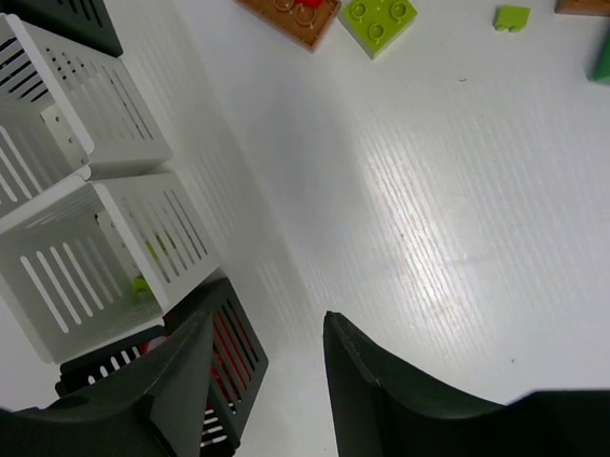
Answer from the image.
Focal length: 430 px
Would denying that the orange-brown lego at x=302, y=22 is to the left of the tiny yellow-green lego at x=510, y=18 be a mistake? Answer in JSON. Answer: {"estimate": "yes"}
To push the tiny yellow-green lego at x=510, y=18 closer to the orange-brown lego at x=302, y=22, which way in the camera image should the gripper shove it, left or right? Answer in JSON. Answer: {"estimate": "left"}
